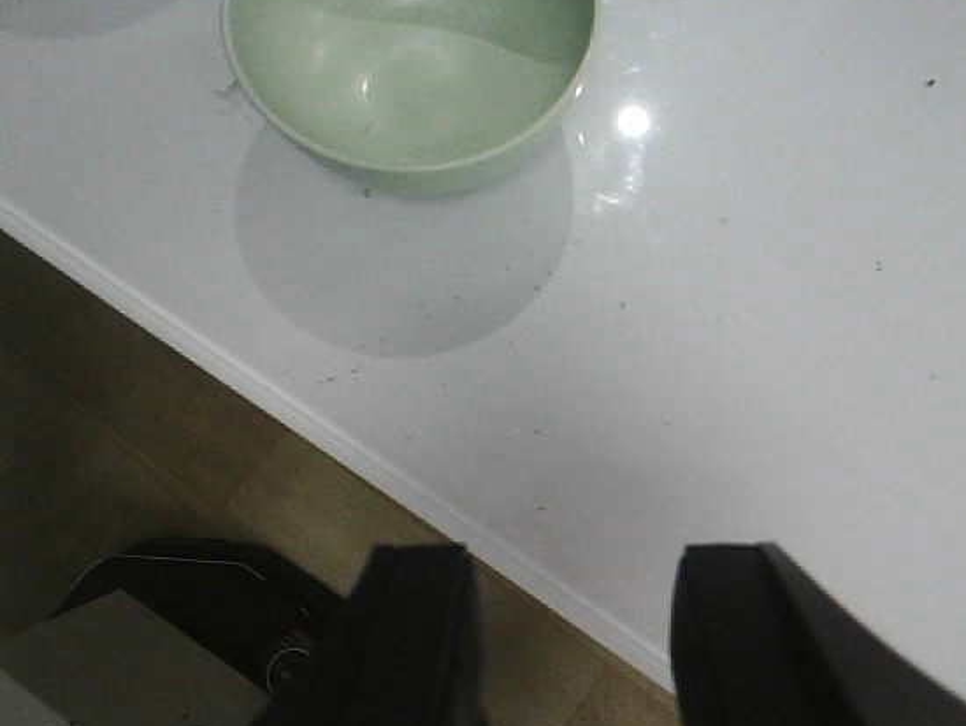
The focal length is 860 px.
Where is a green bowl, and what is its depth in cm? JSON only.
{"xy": [424, 81], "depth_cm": 37.0}
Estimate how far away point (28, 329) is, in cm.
116.3
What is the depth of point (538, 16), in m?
0.35
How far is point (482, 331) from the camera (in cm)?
34.0
